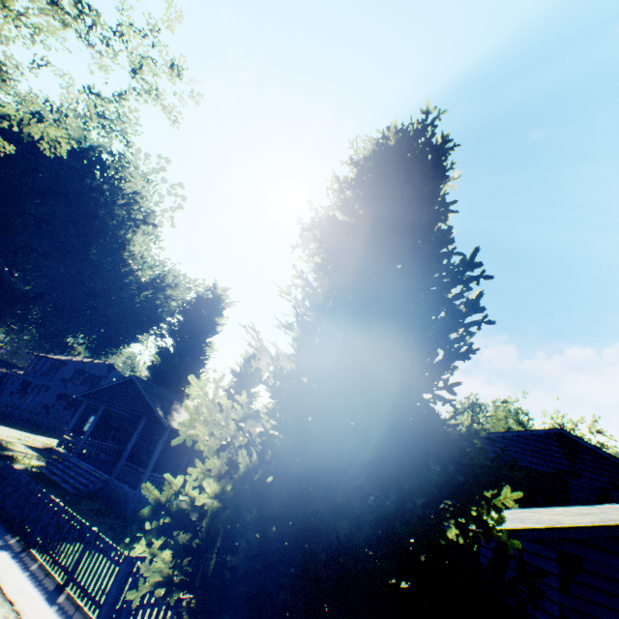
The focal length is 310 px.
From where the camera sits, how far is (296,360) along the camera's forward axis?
7145 mm

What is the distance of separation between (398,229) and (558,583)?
8554 millimetres

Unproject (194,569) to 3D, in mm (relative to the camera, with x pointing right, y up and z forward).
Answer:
(-1328, -3009, 3586)

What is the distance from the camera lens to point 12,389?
43781mm

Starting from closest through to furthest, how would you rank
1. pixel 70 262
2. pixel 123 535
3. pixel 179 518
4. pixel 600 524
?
pixel 179 518, pixel 600 524, pixel 123 535, pixel 70 262

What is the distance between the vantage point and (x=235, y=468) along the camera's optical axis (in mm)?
6086

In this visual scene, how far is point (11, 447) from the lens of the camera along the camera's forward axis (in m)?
22.1

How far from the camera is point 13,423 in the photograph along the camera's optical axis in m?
33.7

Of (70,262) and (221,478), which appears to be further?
(70,262)

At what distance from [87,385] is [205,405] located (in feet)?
157

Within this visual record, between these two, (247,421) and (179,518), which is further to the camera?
(247,421)

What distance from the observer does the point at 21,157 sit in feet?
80.1

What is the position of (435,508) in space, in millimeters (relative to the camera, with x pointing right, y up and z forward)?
(2632, -4144, 6453)

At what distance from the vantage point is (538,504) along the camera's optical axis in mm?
14969

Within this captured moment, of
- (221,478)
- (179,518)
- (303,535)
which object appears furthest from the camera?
(221,478)

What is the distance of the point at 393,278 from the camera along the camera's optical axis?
6949 millimetres

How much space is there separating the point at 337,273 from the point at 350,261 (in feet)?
1.64

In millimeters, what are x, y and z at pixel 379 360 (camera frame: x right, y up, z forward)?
(1397, -1012, 6168)

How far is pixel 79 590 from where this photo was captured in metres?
7.73

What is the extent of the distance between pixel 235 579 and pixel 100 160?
3434 centimetres

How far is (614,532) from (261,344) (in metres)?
8.43

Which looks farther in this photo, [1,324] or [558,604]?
[1,324]

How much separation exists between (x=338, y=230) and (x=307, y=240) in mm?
1498
